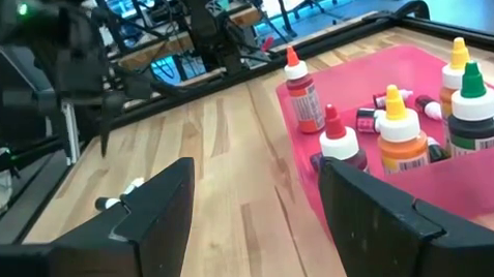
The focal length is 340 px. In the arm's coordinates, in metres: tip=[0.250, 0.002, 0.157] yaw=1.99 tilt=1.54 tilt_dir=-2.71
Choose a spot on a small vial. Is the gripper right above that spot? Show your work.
Small vial: at (427, 104)
Spot straight below the gripper: below the image
Gap right in the image ≈ 0.173 m
Gap up in the image ≈ 0.277 m
Image right, in the arm's axes = (cos(yaw), sin(yaw)) = (cos(1.99), sin(1.99)) = (-0.407, 0.913)
Image up, in the arm's axes = (-sin(yaw), cos(yaw)) = (-0.913, -0.407)
Move = gap right * image right + gap up * image up = 0.173 * (-0.407, 0.913) + 0.277 * (-0.913, -0.407) = (-0.323, 0.045) m
Target = tip + move = (0.250, 0.002) + (-0.323, 0.045) = (-0.073, 0.047) m
Distance to move = sqrt((-0.323)^2 + 0.045^2) = 0.326 m
Lined up (within 0.02 m)? 0.326 >= 0.02, so no
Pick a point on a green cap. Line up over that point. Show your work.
Green cap: at (473, 88)
Spot straight below the gripper: below the image
Gap right in the image ≈ 0.141 m
Gap up in the image ≈ 0.130 m
Image right, in the arm's axes = (cos(yaw), sin(yaw)) = (cos(1.99), sin(1.99)) = (-0.407, 0.913)
Image up, in the arm's axes = (-sin(yaw), cos(yaw)) = (-0.913, -0.407)
Move = gap right * image right + gap up * image up = 0.141 * (-0.407, 0.913) + 0.130 * (-0.913, -0.407) = (-0.176, 0.076) m
Target = tip + move = (0.250, 0.002) + (-0.176, 0.076) = (0.074, 0.078) m
Distance to move = sqrt((-0.176)^2 + 0.076^2) = 0.192 m
Lined up before the move (within 0.02 m)? 0.192 >= 0.02, so no
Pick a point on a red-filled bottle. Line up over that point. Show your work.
Red-filled bottle: at (310, 116)
Spot straight below the gripper: below the image
Gap right in the image ≈ 0.044 m
Gap up in the image ≈ 0.319 m
Image right, in the arm's axes = (cos(yaw), sin(yaw)) = (cos(1.99), sin(1.99)) = (-0.407, 0.913)
Image up, in the arm's axes = (-sin(yaw), cos(yaw)) = (-0.913, -0.407)
Move = gap right * image right + gap up * image up = 0.044 * (-0.407, 0.913) + 0.319 * (-0.913, -0.407) = (-0.309, -0.090) m
Target = tip + move = (0.250, 0.002) + (-0.309, -0.090) = (-0.059, -0.088) m
Distance to move = sqrt((-0.309)^2 + (-0.090)^2) = 0.322 m
Lined up before the move (within 0.02 m)? 0.322 >= 0.02, so no
